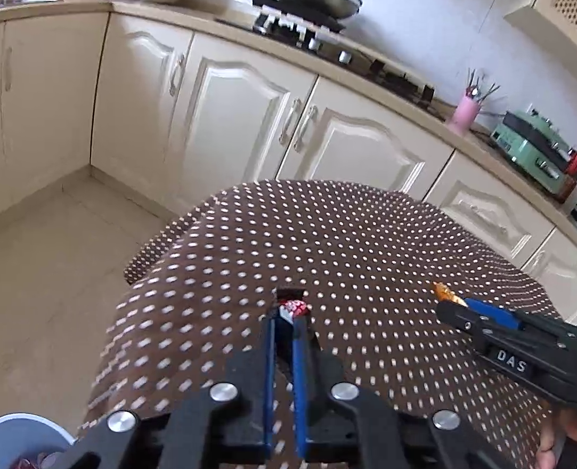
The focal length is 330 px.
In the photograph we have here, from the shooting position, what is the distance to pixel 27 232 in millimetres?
925

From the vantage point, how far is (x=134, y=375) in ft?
0.472

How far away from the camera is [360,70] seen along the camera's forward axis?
0.895 meters

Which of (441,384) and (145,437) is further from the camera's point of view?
(441,384)

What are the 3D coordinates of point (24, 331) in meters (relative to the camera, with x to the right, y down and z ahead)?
(-0.751, 0.271, 0.684)

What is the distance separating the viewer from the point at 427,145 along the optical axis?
0.780 metres

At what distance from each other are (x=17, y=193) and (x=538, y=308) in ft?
4.789

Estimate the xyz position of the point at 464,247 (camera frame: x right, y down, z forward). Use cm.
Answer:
(23.5, 1.6, 39.6)

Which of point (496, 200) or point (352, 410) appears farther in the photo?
point (496, 200)

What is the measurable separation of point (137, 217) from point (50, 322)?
1.866ft

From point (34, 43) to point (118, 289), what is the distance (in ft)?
2.773

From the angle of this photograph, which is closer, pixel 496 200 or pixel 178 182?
pixel 496 200

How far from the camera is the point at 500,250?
32.70 inches

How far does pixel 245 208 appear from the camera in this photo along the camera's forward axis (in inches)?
11.36

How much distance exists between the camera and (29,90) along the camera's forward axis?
2.388 feet

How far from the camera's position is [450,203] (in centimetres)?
83.0

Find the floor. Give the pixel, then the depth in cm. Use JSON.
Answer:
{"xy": [10, 273], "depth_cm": 78.3}

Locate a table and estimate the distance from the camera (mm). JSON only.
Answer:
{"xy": [357, 262], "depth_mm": 277}

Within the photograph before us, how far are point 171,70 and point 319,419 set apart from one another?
3.536 ft
